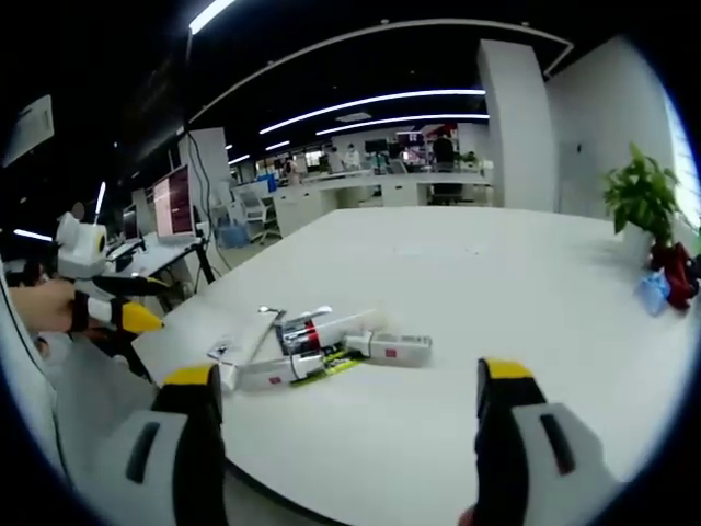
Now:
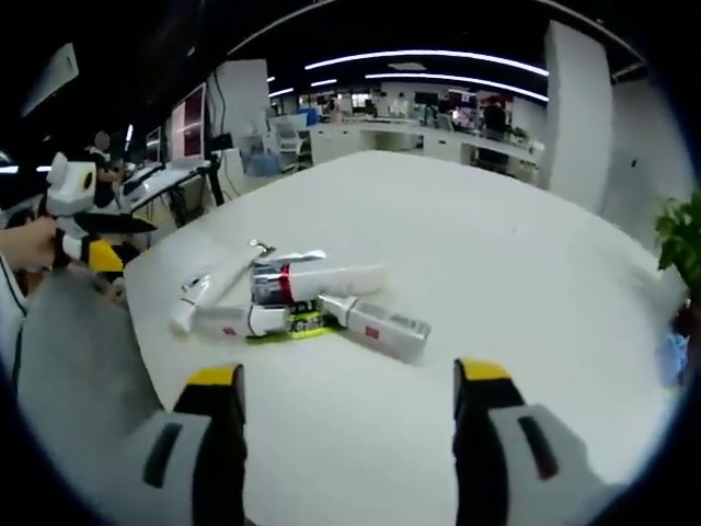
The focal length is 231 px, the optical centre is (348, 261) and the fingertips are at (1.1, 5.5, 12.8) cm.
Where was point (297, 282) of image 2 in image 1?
[322, 331]
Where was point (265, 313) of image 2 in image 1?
[304, 360]
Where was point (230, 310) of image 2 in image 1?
[266, 364]
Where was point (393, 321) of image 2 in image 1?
[404, 341]
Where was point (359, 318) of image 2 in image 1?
[379, 345]
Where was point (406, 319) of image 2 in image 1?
[413, 337]
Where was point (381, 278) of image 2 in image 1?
[382, 318]
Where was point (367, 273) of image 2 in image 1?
[373, 314]
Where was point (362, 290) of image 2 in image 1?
[373, 327]
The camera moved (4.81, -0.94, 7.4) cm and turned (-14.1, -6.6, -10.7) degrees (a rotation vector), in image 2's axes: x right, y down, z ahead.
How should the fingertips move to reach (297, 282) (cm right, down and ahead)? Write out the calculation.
Match in image 1: (322, 331)
Lens distortion: small
With the camera's turn undone = (322, 331) rotated by (14.1, 6.6, 10.7) degrees = (342, 269)
Disparity in x = 342 - 297 = 45 px
Pixels from centre = 342 - 348 = -6 px
Depth = (focal length * move right - pixels from centre * move ahead) / disparity = (231 * 4.81 - (-6) * 7.4) / 45 = (1111.11 - (-44.4)) / 45 = 1155.51 / 45 = 25.7 cm
Right of the camera ≈ -5.8 cm
Down from the camera ≈ 2.3 cm
Offset = (right, down, depth) - fingertips = (-5.8, 2.3, 25.7) - (1.1, 5.5, 12.8) = (-6.9, -3.2, 12.9) cm
Between the fingers? no
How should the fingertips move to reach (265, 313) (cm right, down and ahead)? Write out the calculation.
Match in image 1: (304, 360)
Lens distortion: small
With the camera's turn undone = (304, 360) rotated by (14.1, 6.6, 10.7) degrees = (322, 291)
Disparity in x = 322 - 265 = 57 px
Pixels from centre = 322 - 348 = -26 px
Depth = (focal length * move right - pixels from centre * move ahead) / disparity = (231 * 4.81 - (-26) * 7.4) / 57 = (1111.11 - (-192.4)) / 57 = 1303.51 / 57 = 22.9 cm
Right of the camera ≈ -8.8 cm
Down from the camera ≈ 5.5 cm
Offset = (right, down, depth) - fingertips = (-8.8, 5.5, 22.9) - (1.1, 5.5, 12.8) = (-9.9, 0.0, 10.1) cm
Between the fingers? no
